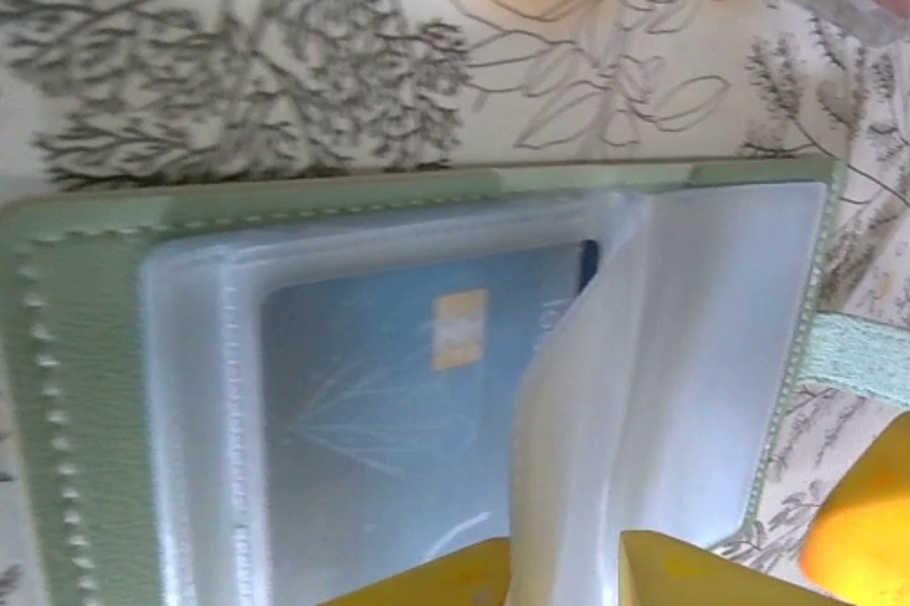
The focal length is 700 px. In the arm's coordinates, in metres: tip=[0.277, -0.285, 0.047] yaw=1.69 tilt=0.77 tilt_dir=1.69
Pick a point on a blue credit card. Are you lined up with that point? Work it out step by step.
Blue credit card: pixel (393, 368)
Where the gripper would land if lowered straight down: (465, 485)
Gap right in the picture ≈ -0.008 m
Gap up in the picture ≈ 0.023 m
Picture right, in the arm's axes = (cos(yaw), sin(yaw)) = (cos(1.69), sin(1.69)) = (-0.119, 0.993)
Picture up, in the arm's axes = (-sin(yaw), cos(yaw)) = (-0.993, -0.119)
Move = gap right × picture right + gap up × picture up = -0.008 × (-0.119, 0.993) + 0.023 × (-0.993, -0.119) = (-0.022, -0.011) m
New position = tip + move = (0.277, -0.285) + (-0.022, -0.011) = (0.255, -0.296) m
Length of the move = √((-0.022)² + (-0.011)²) = 0.025 m
Lined up (within 0.02 m)? 0.025 ≥ 0.02, so no
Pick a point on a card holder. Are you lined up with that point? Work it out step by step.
Card holder: pixel (289, 392)
Where the gripper would land if lowered straight down: (465, 485)
Gap right in the picture ≈ -0.022 m
Gap up in the picture ≈ 0.025 m
Picture right, in the arm's axes = (cos(yaw), sin(yaw)) = (cos(1.69), sin(1.69)) = (-0.119, 0.993)
Picture up, in the arm's axes = (-sin(yaw), cos(yaw)) = (-0.993, -0.119)
Move = gap right × picture right + gap up × picture up = -0.022 × (-0.119, 0.993) + 0.025 × (-0.993, -0.119) = (-0.022, -0.025) m
New position = tip + move = (0.277, -0.285) + (-0.022, -0.025) = (0.255, -0.310) m
Length of the move = √((-0.022)² + (-0.025)²) = 0.033 m
Lined up (within 0.02 m)? 0.033 ≥ 0.02, so no
